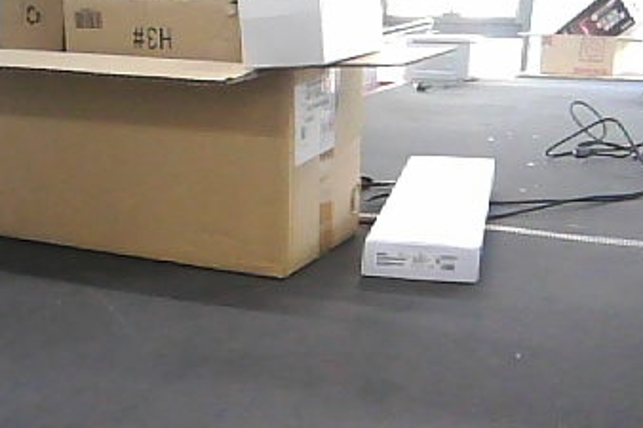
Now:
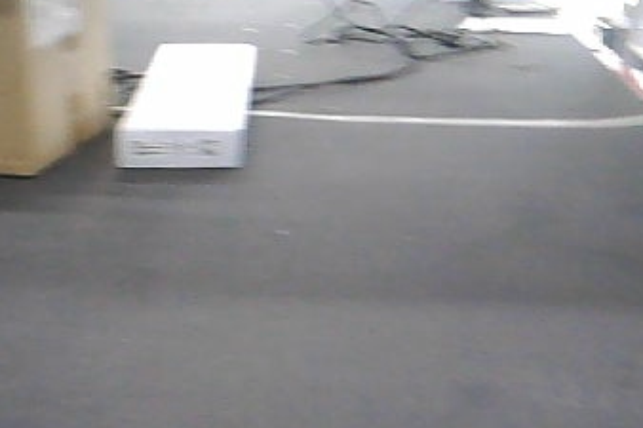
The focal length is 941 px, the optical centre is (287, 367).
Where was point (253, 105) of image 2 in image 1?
[492, 219]
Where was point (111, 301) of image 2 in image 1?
[350, 411]
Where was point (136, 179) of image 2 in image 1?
[376, 288]
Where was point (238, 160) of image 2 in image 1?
[475, 276]
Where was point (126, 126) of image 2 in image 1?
[371, 236]
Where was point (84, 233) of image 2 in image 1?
[328, 338]
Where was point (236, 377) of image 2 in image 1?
out of view
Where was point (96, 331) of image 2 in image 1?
out of view
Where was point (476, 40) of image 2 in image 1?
out of view
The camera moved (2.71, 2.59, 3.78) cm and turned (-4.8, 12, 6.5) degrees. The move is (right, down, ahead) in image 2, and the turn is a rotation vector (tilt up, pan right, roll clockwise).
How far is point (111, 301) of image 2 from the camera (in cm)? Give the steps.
Match in image 1: (350, 411)
Lens distortion: small
With the camera's turn undone = (350, 411) rotated by (4.8, -12, -6.5) degrees = (152, 336)
Disparity in x = 152 - 111 = 41 px
Pixels from centre = 152 - 287 = -135 px
Depth = (focal length × move right - pixels from centre × move ahead) / disparity = (941 × 2.71 - (-135) × 3.78) / 41 = (2550.11 - (-510.3)) / 41 = 3060.41 / 41 = 74.6 cm
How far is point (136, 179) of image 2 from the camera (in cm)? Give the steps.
Match in image 1: (376, 288)
Lens distortion: small
With the camera's turn undone = (376, 288) rotated by (4.8, -12, -6.5) degrees = (164, 209)
Disparity in y = 209 - 179 = 30 px
Pixels from centre = 209 - 367 = -158 px
Depth = (focal length × move down - pixels from centre × move ahead) / disparity = (941 × 2.59 - (-158) × 3.78) / 30 = (2437.19 - (-597.24)) / 30 = 3034.43 / 30 = 101.1 cm
